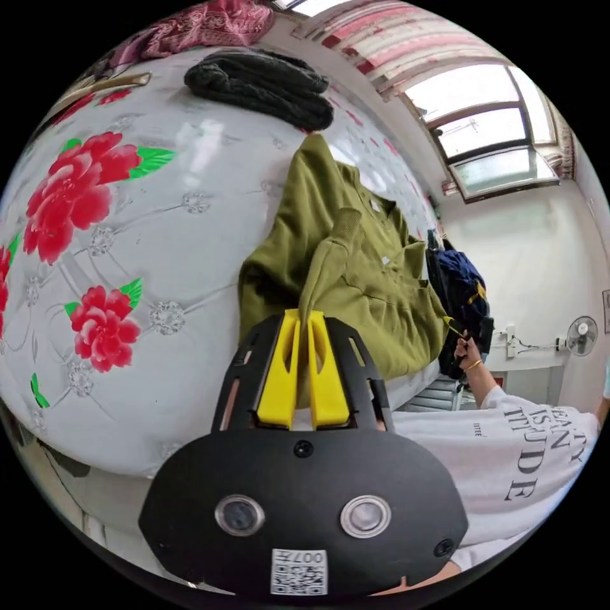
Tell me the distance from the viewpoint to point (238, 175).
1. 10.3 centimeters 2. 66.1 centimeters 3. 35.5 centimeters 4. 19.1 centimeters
4.
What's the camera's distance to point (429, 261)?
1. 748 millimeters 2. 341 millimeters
1.
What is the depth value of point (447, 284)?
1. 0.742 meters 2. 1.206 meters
1.
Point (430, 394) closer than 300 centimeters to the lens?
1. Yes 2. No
1.
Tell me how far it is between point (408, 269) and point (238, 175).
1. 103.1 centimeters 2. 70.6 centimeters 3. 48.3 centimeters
3.
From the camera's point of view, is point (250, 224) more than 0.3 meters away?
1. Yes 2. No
2.
